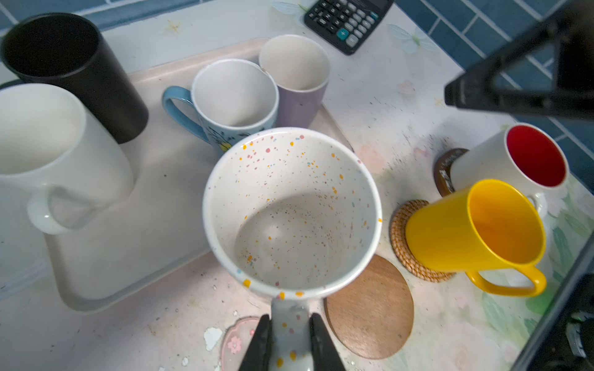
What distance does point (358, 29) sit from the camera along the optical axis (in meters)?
0.393

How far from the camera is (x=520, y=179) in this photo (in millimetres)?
253

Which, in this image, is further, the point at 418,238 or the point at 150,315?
the point at 418,238

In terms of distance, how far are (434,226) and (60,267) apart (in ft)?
1.338

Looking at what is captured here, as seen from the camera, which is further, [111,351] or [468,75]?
[111,351]

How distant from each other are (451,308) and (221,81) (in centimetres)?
37.8

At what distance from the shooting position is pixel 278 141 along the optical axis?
12.1 cm

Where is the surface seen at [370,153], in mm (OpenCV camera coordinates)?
(127, -70, 331)

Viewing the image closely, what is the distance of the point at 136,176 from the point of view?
0.850 ft

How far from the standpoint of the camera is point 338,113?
34.5 cm

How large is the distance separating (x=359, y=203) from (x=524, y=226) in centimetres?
23.5

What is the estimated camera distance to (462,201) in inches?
8.26

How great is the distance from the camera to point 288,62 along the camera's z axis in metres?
0.264

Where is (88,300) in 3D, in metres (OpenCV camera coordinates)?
(-0.207, 0.095, 0.214)

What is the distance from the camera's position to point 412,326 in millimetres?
258

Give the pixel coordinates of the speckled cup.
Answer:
[292, 209]

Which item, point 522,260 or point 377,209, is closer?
point 377,209

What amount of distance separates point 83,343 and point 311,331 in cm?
26.2
